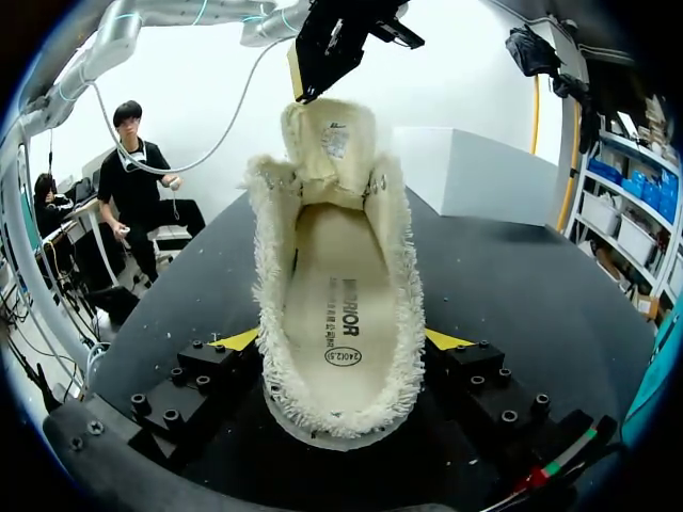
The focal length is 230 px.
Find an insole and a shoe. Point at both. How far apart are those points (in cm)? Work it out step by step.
Insole: at (339, 322), depth ≈ 11.7 cm
Shoe: at (337, 292), depth ≈ 13.7 cm
Difference in the image plane ≈ 1.3 cm
Depth difference = 13.7 - 11.7 = 2.0 cm
Straight-line distance = √(difference in the image plane² + depth difference²) = √(1.3² + 2.0²) = 2.4 cm
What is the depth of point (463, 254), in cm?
23.0
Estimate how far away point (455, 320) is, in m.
0.147
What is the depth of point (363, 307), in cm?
12.8
